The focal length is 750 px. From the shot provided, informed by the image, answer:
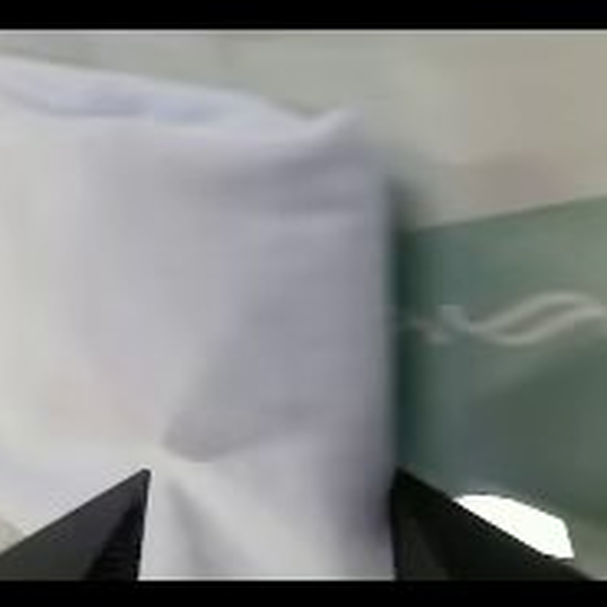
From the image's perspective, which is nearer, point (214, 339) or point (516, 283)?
point (516, 283)

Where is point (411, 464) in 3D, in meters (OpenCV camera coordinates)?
(0.022, 0.033, 0.155)

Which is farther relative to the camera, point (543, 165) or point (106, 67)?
point (106, 67)

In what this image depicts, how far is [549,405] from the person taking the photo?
0.13m

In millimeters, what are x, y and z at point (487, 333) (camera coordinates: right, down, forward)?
(31, 5, 130)

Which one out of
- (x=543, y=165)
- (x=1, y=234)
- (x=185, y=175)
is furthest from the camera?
(x=1, y=234)

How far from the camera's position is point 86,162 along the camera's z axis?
7.04 inches

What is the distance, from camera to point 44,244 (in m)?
0.21

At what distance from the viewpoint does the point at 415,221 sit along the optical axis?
0.426 ft

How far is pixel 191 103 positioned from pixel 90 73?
0.03m

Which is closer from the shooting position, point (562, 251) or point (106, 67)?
point (562, 251)

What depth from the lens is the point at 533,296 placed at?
12.1 cm

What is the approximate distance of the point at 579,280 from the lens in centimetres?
11.5

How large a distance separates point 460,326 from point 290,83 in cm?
5.2

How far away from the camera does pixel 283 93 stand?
136 millimetres

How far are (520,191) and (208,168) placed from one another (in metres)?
0.07

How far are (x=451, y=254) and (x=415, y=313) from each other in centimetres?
1.5

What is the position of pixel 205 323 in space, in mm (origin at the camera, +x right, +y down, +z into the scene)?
(-23, 5, 173)

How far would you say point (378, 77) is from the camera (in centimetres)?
12.1

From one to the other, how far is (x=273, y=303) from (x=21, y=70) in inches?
3.55

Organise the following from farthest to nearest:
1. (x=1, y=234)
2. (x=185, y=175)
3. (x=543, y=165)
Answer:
1. (x=1, y=234)
2. (x=185, y=175)
3. (x=543, y=165)

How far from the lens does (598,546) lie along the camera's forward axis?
0.13 meters

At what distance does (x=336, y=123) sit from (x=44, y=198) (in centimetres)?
10.0
